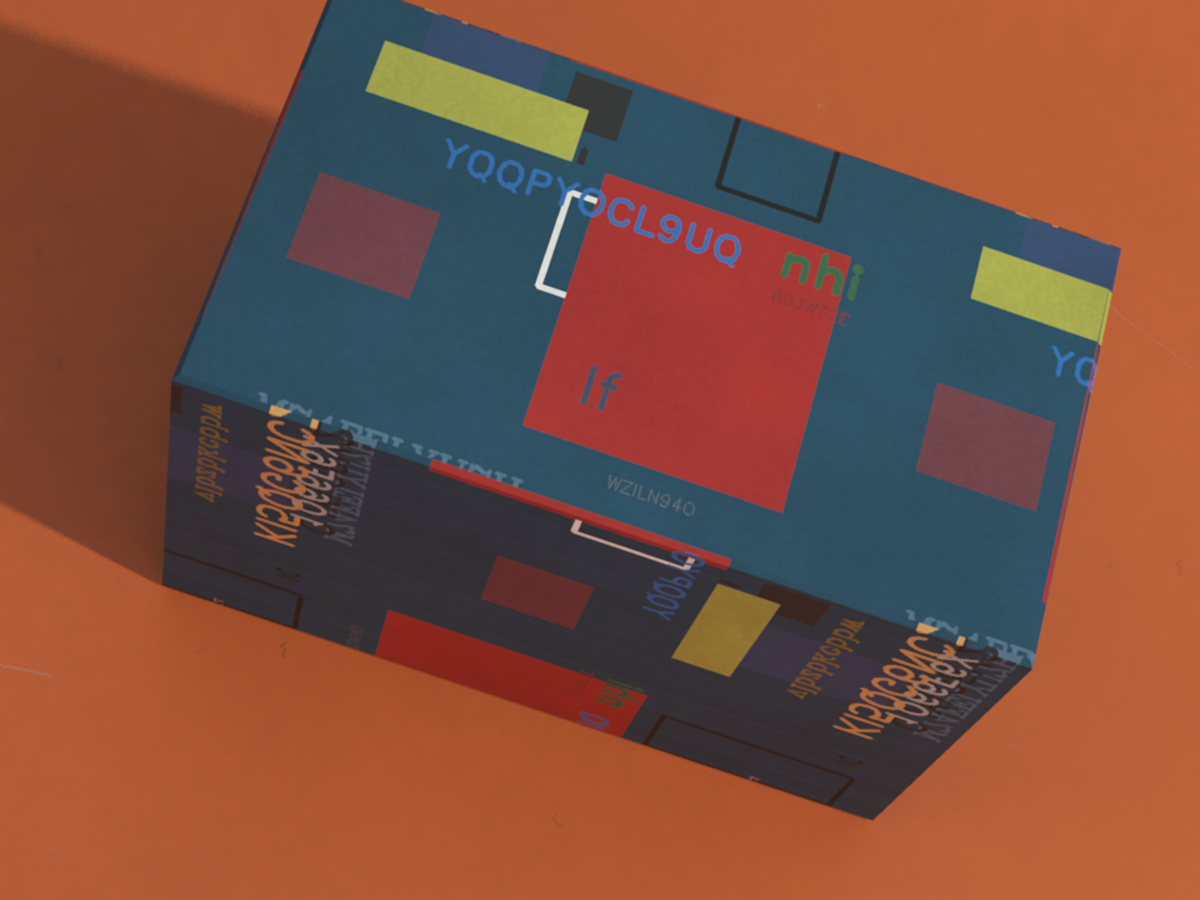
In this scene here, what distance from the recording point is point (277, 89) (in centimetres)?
41.9

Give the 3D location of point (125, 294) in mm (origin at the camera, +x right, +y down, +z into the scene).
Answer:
(-78, -26, 398)

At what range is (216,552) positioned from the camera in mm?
360

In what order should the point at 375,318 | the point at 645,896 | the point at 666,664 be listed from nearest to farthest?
the point at 375,318 → the point at 666,664 → the point at 645,896

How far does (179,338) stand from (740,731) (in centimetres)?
11.3

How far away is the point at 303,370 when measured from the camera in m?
0.31

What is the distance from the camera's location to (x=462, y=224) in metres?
0.33

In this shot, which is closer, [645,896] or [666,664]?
[666,664]

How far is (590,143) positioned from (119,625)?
0.356ft

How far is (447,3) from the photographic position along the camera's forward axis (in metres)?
0.43

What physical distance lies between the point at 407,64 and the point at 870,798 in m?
0.13

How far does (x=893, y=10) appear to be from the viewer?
0.45 metres

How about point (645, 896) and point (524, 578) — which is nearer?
point (524, 578)

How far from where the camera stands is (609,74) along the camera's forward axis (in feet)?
1.12

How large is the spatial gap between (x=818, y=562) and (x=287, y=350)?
0.07 metres

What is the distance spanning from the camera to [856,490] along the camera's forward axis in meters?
0.32

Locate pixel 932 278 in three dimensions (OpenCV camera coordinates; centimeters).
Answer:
(4.6, -2.4, 33.7)

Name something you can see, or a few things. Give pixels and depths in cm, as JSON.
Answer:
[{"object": "box", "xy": [632, 409], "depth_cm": 32.0}]
